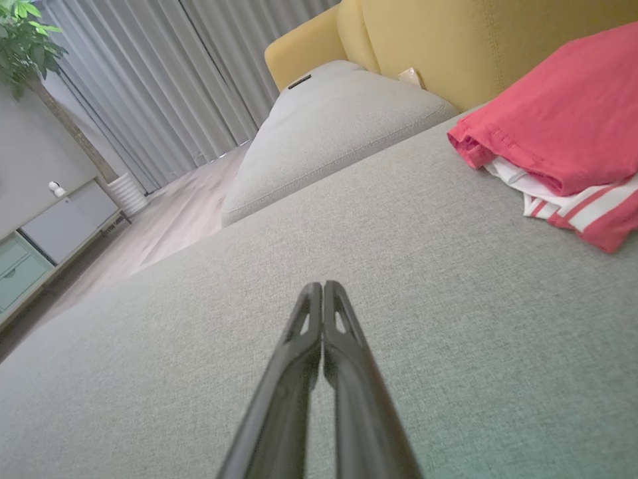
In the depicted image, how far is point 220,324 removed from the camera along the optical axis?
26.9cm

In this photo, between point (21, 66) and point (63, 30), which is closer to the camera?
point (21, 66)

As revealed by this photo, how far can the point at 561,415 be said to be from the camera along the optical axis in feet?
0.43

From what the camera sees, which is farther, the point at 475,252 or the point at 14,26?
the point at 14,26

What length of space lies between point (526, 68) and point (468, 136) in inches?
14.49

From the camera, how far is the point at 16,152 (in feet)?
8.57

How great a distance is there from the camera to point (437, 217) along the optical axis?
0.26 metres

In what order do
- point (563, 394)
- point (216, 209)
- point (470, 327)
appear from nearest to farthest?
point (563, 394) < point (470, 327) < point (216, 209)

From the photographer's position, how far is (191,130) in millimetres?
3794

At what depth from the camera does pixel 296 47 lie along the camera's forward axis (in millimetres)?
2644

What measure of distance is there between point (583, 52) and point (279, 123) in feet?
3.12

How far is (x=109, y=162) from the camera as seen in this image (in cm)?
351.3

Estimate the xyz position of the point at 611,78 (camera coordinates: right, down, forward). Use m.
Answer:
(0.195, -0.108, 0.217)

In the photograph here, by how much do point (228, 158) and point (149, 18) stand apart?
149.9 centimetres

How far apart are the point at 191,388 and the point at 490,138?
289 millimetres

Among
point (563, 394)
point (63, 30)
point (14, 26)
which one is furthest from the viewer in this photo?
point (63, 30)

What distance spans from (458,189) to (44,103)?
3909 mm

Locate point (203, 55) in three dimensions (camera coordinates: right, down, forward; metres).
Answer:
(-1.180, -1.866, 3.440)

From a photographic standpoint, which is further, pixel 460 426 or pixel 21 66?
pixel 21 66

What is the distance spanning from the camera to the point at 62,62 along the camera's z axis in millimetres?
3424

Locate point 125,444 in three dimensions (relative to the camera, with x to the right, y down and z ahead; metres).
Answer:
(-0.137, 0.145, 0.217)

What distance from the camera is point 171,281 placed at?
39.5cm

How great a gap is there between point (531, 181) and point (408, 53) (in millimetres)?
860
